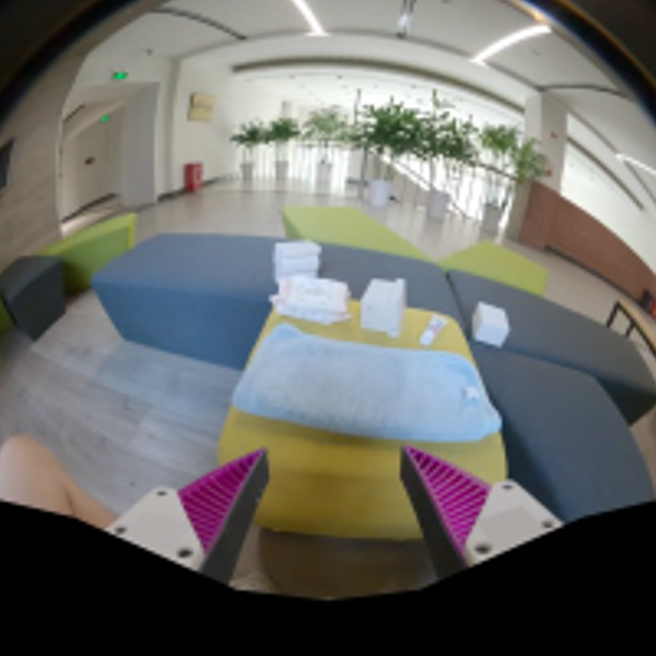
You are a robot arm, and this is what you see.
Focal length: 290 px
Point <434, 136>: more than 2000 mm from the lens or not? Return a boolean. True
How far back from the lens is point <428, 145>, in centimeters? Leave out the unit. 329.3
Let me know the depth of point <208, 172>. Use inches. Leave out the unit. 200.8
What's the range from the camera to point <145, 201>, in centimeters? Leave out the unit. 399.9
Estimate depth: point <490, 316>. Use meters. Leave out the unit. 0.646
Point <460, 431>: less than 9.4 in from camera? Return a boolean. False
